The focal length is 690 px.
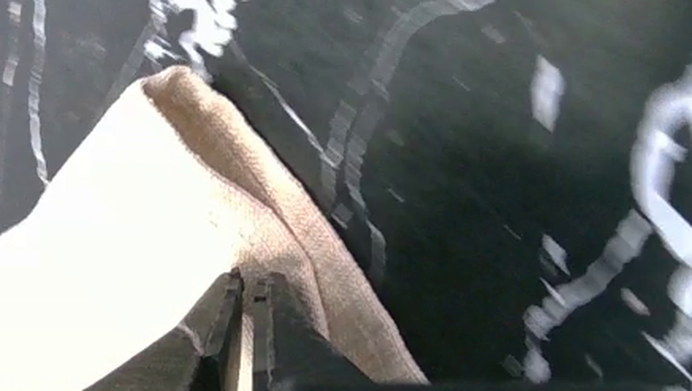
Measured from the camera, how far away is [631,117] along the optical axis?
0.368 feet

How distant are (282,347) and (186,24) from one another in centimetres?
8.2

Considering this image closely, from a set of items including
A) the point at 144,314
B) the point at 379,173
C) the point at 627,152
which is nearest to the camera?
the point at 627,152

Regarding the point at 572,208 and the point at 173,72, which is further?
the point at 173,72

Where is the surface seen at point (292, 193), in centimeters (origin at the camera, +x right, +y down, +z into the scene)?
(-1.1, 0.0, 14.2)

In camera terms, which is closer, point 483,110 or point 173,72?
point 483,110

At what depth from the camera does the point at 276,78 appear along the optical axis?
0.461ft

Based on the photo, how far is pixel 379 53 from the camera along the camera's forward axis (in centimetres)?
12.9

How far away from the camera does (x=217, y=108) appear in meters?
0.144

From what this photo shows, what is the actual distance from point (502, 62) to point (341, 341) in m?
0.064

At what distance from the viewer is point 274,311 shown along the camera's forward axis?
0.373 feet

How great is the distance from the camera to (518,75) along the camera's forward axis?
118 millimetres

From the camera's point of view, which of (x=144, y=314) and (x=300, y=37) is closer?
(x=300, y=37)

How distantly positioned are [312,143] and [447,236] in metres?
0.033

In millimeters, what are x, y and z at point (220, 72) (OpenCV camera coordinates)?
(-27, -26, 146)

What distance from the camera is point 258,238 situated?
14.4 cm

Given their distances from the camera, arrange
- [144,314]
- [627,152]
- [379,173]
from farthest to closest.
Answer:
[144,314] → [379,173] → [627,152]

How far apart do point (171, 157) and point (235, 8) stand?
34mm

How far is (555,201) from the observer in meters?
0.121

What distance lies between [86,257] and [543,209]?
11.5 cm

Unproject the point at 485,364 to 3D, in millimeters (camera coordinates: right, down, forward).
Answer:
(26, 33, 134)

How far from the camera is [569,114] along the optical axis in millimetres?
116

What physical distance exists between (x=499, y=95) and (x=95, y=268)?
112mm
